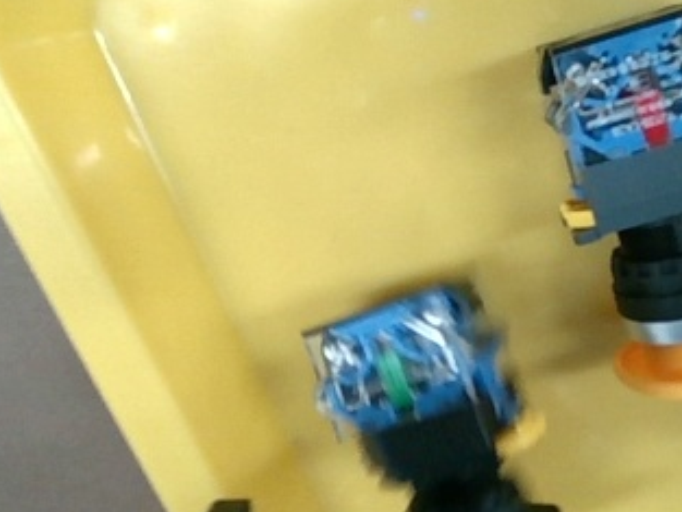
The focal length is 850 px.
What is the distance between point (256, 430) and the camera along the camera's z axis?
8.41 inches

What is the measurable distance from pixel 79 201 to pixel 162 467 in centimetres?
6.2

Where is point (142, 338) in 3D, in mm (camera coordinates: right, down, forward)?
(-42, 18, 189)

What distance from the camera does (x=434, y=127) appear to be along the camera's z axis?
19.5 centimetres

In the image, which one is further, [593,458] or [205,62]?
[593,458]

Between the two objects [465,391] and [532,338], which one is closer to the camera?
[465,391]

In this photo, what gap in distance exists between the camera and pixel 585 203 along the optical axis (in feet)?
0.58

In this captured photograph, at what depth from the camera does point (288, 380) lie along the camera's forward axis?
219 millimetres

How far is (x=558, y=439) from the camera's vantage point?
0.22m

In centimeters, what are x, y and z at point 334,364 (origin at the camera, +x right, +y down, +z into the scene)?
(-0.1, 2.4, 19.0)

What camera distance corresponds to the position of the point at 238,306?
214 millimetres

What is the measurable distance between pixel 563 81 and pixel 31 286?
140 millimetres

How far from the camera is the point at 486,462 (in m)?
0.18

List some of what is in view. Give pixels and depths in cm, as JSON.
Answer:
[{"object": "yellow button", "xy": [421, 421], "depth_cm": 18.5}]

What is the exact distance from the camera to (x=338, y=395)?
0.19 m

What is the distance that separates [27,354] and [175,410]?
0.06 meters

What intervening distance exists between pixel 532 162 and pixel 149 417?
10.4cm
